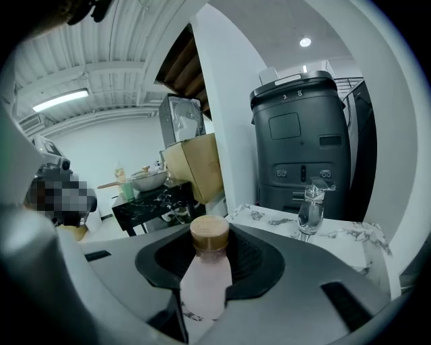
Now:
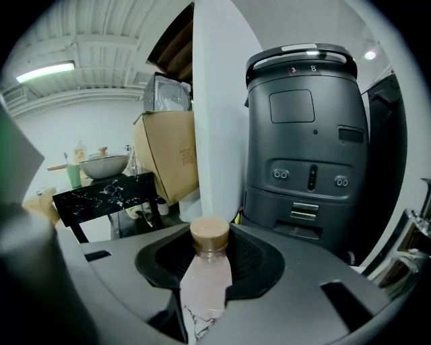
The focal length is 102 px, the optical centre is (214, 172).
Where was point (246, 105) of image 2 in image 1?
[252, 123]
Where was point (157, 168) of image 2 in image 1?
[194, 178]
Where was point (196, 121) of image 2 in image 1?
[217, 140]
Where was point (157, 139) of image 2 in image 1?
[193, 158]
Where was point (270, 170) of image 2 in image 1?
[274, 171]
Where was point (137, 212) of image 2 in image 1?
[169, 216]
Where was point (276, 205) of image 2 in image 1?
[281, 196]
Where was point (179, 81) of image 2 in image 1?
[189, 98]
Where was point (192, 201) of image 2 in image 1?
[217, 201]
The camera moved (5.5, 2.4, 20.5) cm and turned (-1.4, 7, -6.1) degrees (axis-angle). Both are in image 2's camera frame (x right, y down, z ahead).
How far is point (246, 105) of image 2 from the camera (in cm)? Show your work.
In image 1: (252, 123)
Lens distortion: too large to triangulate
Estimated depth ~ 49.7 cm
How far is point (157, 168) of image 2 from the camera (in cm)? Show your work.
In image 1: (194, 178)
Lens distortion: too large to triangulate
Estimated depth ~ 44.6 cm
